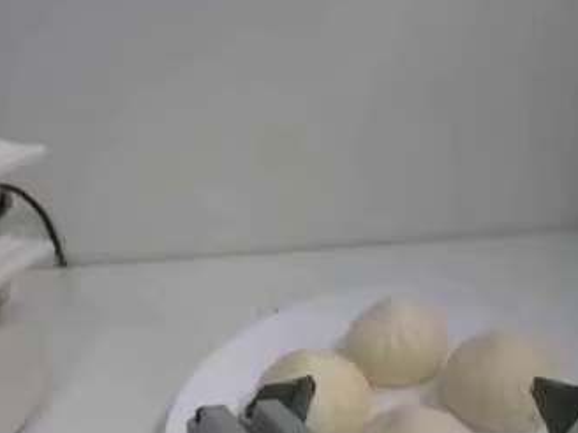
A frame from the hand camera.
distance camera to pixel (124,215)	71.5 centimetres
range to pixel (326,224)	69.6 centimetres
range pixel (247,298) to pixel (326,224)	14.5 centimetres
